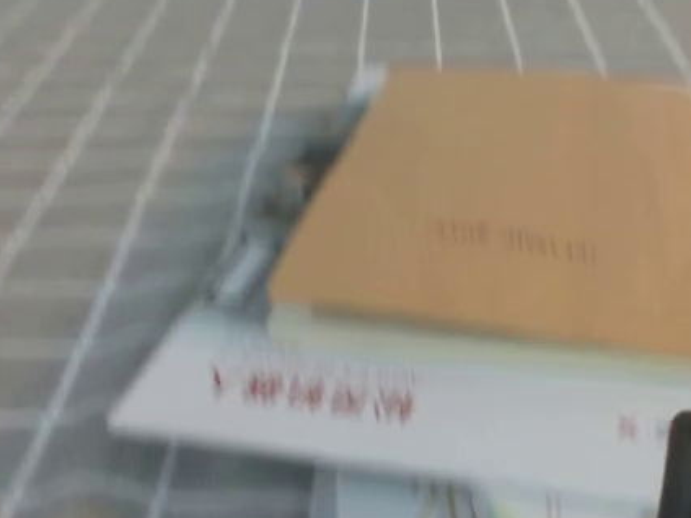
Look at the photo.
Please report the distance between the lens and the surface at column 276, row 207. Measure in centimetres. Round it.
approximately 39 cm
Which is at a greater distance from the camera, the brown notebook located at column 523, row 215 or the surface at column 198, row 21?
the surface at column 198, row 21
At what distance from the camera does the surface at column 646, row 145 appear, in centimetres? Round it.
approximately 39 cm
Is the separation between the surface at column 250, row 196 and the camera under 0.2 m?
no
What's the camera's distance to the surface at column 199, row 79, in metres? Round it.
approximately 0.59 m
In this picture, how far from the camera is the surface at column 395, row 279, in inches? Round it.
approximately 12 in
